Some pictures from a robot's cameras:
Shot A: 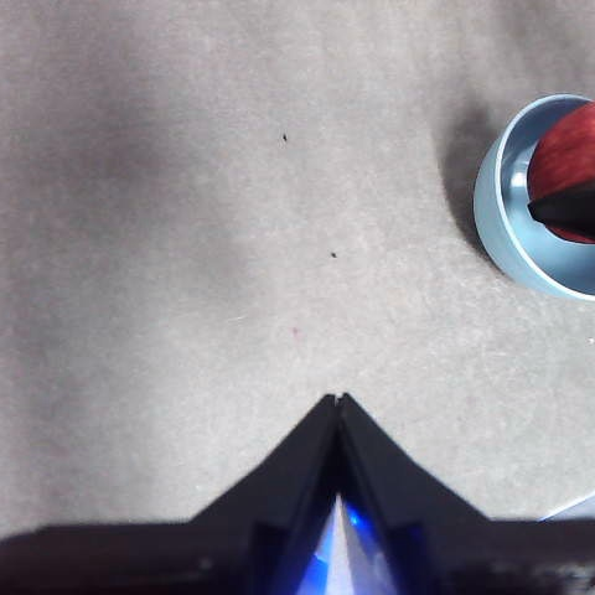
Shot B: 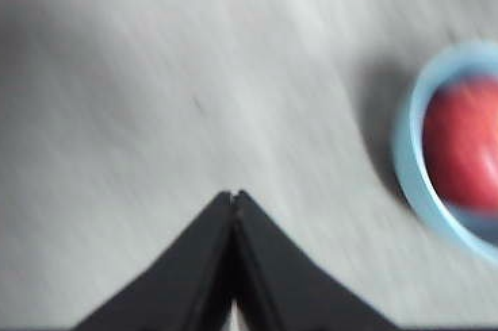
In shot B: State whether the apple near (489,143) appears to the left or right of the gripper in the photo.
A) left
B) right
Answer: B)
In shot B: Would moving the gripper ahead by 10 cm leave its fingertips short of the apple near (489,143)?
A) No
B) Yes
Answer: B)
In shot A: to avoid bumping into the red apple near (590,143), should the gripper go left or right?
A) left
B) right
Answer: A)
